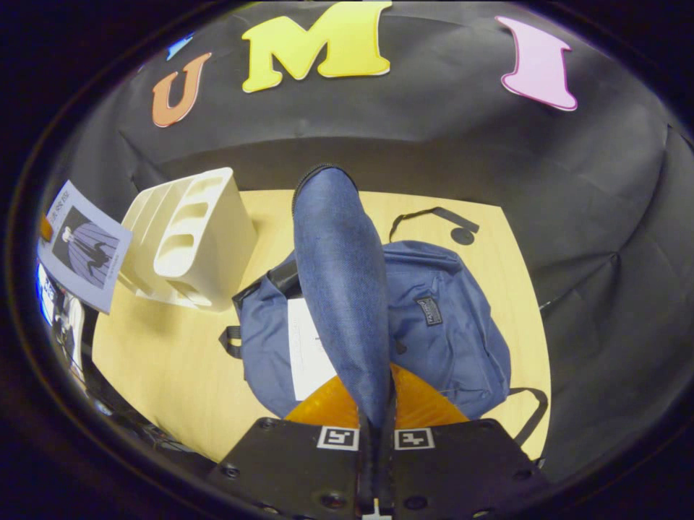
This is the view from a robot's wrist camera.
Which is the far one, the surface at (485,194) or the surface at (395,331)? The surface at (485,194).
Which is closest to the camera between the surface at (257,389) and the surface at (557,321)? The surface at (257,389).
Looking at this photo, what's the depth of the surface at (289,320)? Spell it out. Thirteen inches.
